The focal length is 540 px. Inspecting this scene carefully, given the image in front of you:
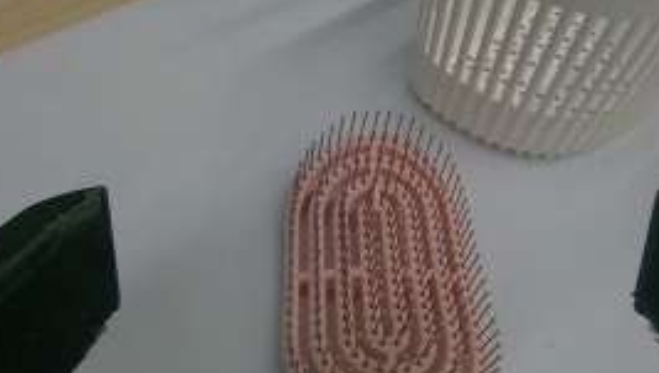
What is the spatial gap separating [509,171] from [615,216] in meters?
0.049

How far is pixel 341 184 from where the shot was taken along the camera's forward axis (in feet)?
0.729

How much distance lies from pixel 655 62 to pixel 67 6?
323mm

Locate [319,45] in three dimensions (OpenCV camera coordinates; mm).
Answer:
(-5, -78, 293)

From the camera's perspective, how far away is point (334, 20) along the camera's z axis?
0.306 metres

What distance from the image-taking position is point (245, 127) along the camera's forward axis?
255 millimetres

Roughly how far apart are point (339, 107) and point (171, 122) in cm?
8.1

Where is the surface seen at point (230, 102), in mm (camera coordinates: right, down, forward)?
(-49, -42, 264)

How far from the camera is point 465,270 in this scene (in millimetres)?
210

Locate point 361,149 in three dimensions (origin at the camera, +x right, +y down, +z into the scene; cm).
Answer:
(1.4, -1.6, 22.7)

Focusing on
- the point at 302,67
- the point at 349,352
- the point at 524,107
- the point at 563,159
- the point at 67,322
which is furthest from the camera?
the point at 302,67

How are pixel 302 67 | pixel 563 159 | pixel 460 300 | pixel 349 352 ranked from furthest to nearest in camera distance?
pixel 302 67 > pixel 563 159 > pixel 460 300 > pixel 349 352

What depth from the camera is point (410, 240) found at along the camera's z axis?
0.686ft

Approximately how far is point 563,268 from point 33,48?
27.9cm

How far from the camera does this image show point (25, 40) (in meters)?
0.306

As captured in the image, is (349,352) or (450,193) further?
(450,193)

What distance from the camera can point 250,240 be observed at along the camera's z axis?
0.219m

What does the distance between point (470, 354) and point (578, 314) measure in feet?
0.176

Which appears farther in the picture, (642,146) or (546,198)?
(642,146)

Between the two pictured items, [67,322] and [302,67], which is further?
[302,67]

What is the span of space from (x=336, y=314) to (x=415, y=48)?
13.5 centimetres

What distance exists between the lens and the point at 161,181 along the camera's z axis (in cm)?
23.4

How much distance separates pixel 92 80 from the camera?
267 mm
